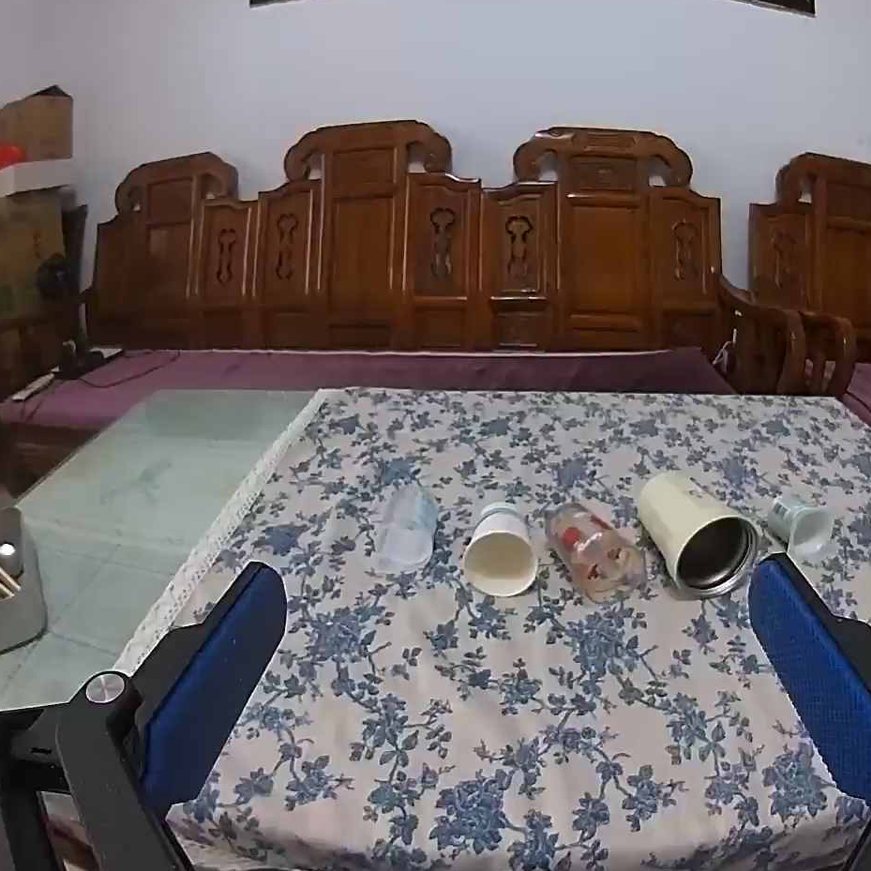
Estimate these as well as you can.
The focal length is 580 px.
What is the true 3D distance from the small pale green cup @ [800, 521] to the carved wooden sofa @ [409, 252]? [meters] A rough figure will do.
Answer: Somewhere around 1.36m.
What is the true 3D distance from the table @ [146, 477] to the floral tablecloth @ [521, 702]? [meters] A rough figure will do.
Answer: Somewhere around 0.63m.
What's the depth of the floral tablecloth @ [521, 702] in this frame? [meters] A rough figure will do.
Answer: The depth is 0.41m.
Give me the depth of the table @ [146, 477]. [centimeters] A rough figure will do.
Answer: I'd say 70cm.
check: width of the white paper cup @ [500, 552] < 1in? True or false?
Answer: false
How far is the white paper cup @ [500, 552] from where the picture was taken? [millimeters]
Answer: 522mm.
